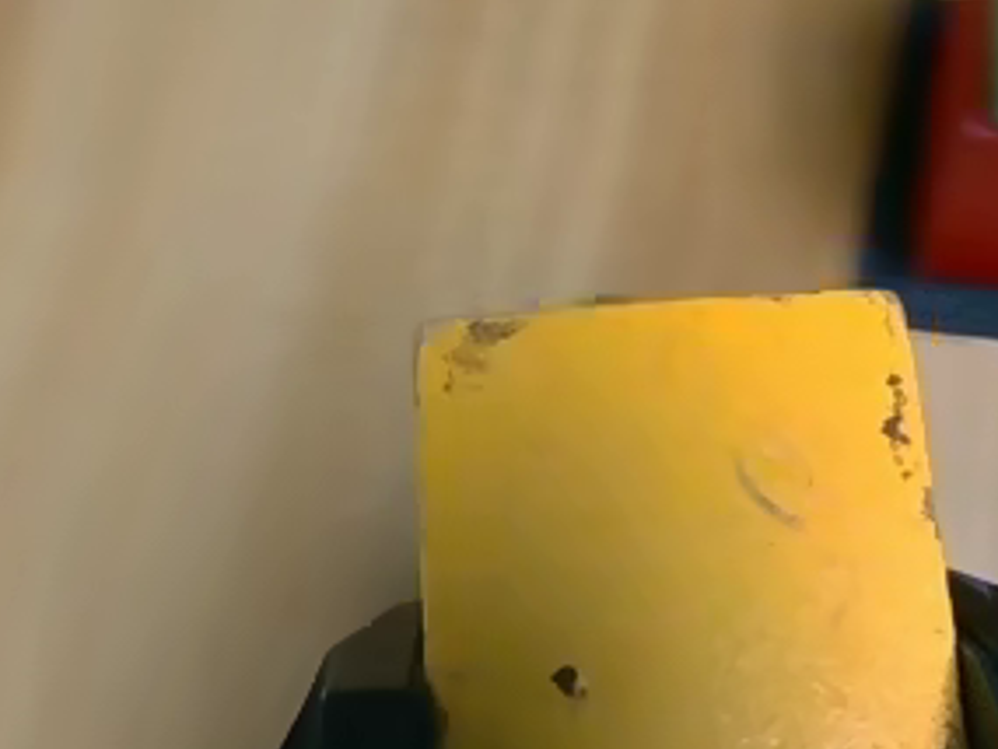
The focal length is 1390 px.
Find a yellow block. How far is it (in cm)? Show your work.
Pixel: (695, 575)
Edges: (422, 586), (938, 544)
Size in the image = √((938 − 422)² + (586 − 544)²) = 518 px
Physical size ≈ 4.1 cm
Depth = focal length × physical size / size in the image = 1390 × 4.1 / 518 = 11.0 cm
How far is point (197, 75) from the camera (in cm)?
21.8
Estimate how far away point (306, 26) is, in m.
0.219
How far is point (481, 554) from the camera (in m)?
0.112
